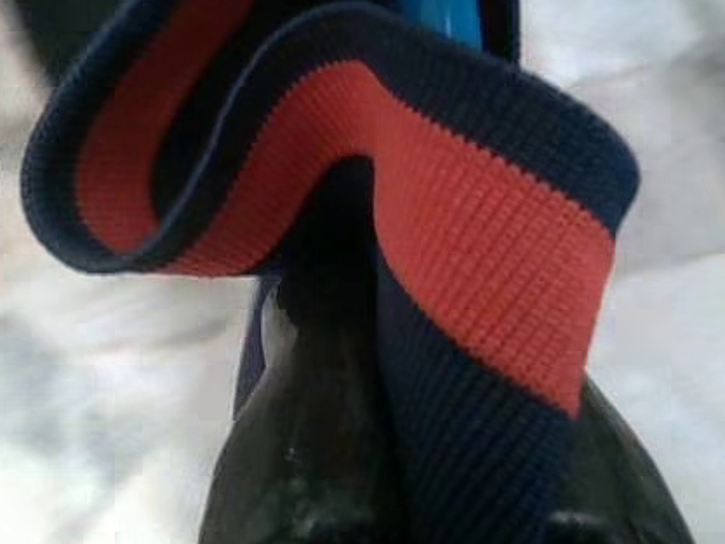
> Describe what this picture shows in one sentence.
A close-up of a folded, ribbed band of dark navy fabric with a wide red stripe, in front of dark, shiny gripper fingers, with a pale, blurry surface behind.
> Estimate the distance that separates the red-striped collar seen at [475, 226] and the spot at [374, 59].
1.9 centimeters.
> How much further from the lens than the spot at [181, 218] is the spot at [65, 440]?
71.0 centimeters.
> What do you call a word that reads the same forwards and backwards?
A palindrome
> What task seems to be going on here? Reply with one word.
Grasping
